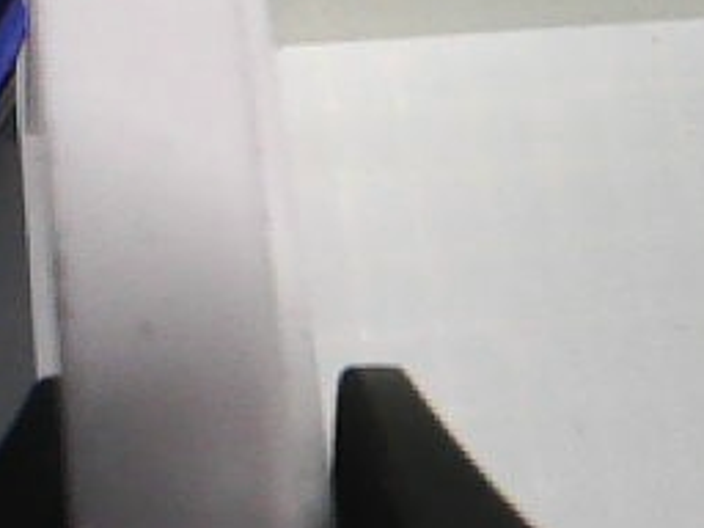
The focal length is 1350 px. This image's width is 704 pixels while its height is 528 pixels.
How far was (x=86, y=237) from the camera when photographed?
3.80 inches

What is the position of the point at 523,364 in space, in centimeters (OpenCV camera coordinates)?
(4.0, 2.3, 32.7)

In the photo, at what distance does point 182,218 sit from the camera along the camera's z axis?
0.319 ft

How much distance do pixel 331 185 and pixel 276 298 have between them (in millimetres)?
236

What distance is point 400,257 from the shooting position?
12.98 inches

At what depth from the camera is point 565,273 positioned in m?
0.335

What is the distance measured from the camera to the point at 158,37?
0.100 m

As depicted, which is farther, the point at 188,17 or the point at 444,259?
the point at 444,259

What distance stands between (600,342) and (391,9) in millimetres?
93

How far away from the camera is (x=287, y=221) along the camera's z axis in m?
0.099

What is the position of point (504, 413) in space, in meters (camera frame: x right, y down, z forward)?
(0.034, 0.034, 0.322)

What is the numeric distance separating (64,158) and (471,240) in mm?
241

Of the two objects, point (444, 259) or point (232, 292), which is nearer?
point (232, 292)

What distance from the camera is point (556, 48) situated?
34.8 cm

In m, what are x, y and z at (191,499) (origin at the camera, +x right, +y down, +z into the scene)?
(-0.011, 0.015, 0.092)

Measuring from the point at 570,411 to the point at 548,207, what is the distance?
49 millimetres

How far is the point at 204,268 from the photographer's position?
0.096 m

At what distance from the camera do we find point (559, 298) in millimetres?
334

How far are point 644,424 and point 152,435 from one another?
251 mm
